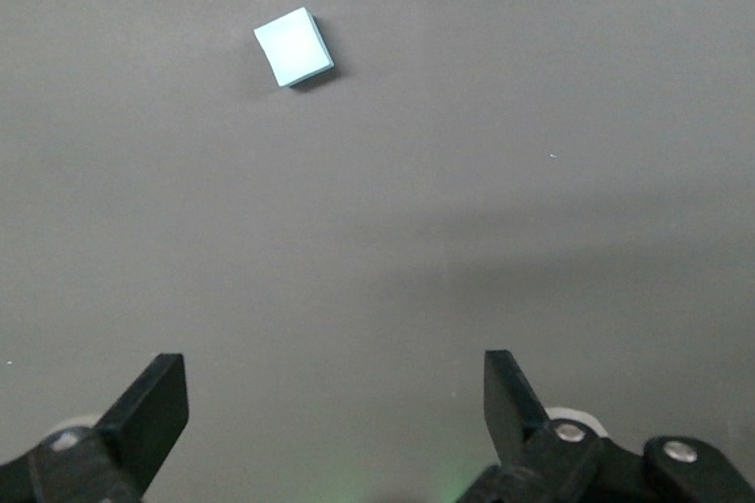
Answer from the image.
Is the fingertip distance to the light blue block shorter than 310 mm? Answer yes or no. -> No
